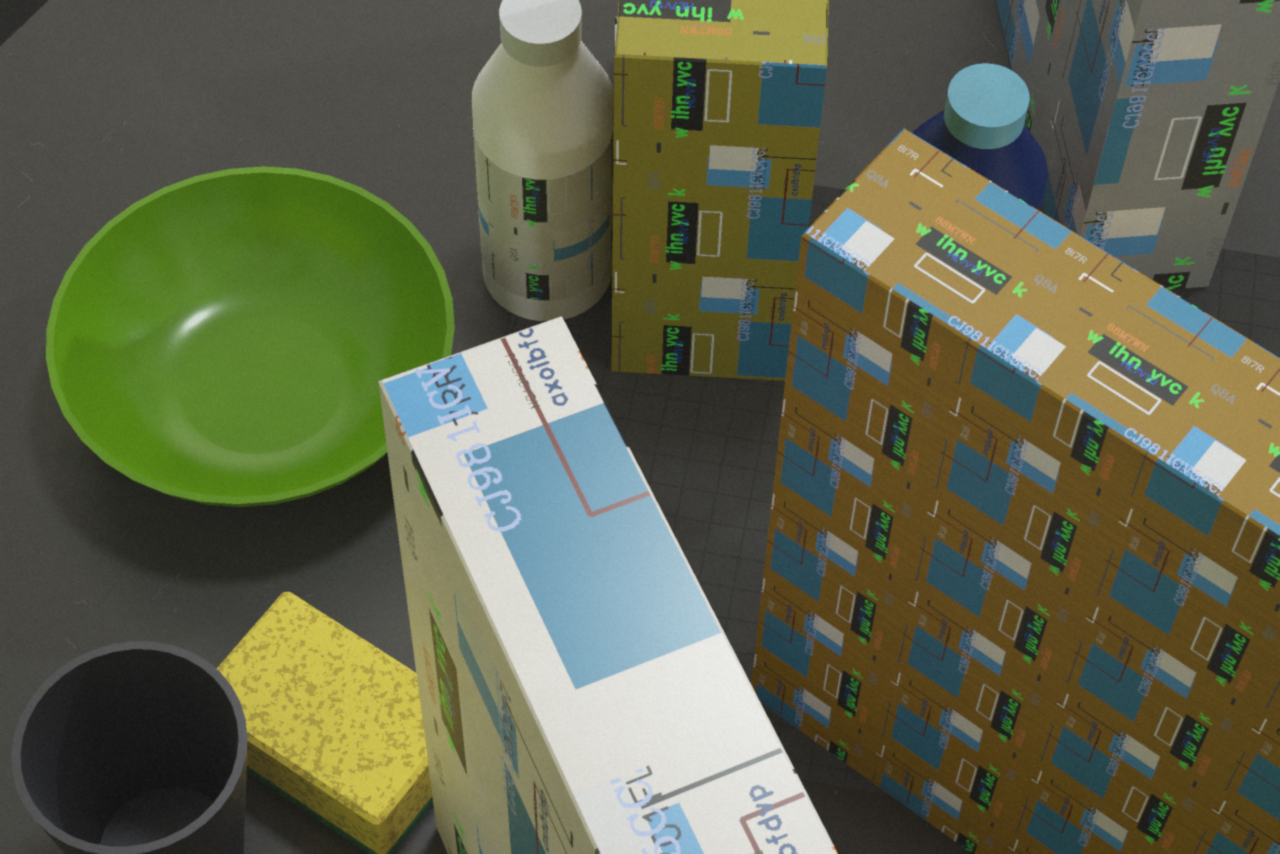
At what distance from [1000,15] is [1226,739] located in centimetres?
47.7

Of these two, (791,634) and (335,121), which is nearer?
(791,634)

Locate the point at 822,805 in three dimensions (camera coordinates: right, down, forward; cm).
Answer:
(6.7, 14.0, 96.5)

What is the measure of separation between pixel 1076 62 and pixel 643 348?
20.6 cm

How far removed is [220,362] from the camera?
1.060 meters

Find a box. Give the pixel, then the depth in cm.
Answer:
(712, 181), 95.3 cm

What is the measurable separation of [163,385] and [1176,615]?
1.532 feet

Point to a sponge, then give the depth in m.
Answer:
[332,724], 0.940 m

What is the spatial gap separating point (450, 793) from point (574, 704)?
23.8 centimetres

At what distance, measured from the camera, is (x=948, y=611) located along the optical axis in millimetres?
837

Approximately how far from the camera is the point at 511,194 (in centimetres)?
100.8

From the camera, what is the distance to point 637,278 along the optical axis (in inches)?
39.66

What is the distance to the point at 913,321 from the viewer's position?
0.731m

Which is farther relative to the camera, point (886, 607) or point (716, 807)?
point (886, 607)

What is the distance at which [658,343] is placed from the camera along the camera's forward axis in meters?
1.045

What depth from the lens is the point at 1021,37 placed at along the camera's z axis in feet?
3.698

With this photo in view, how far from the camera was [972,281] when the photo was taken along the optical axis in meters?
0.730

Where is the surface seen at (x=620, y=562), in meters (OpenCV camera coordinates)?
(-0.005, 0.035, 0.674)

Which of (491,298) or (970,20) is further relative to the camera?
(970,20)
